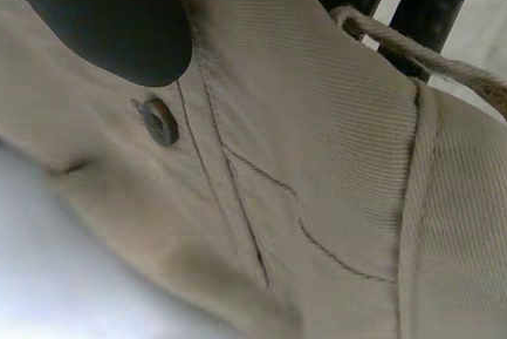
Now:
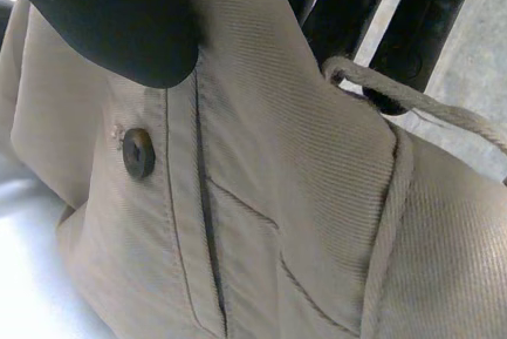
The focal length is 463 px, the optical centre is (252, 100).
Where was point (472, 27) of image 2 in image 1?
out of view
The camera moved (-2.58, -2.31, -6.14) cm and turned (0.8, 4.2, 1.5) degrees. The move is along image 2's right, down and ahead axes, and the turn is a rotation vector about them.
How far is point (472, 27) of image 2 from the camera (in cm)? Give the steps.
Match in image 1: out of view, so can't triangulate
Depth by eye: about 64.6 cm
